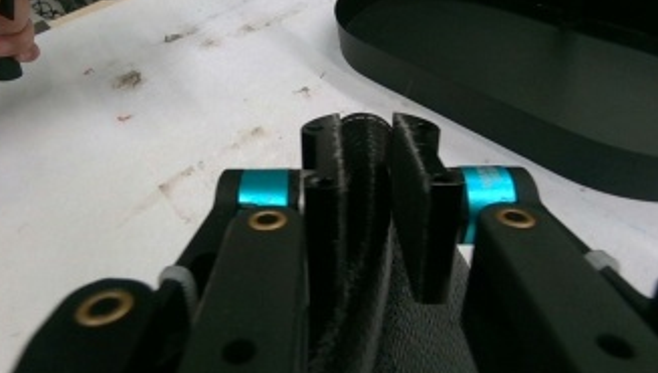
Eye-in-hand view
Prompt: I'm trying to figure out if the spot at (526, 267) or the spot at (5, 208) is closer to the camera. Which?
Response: The spot at (526, 267)

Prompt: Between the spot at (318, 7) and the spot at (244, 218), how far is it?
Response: 37 cm

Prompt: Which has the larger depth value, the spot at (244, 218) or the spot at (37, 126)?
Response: The spot at (37, 126)

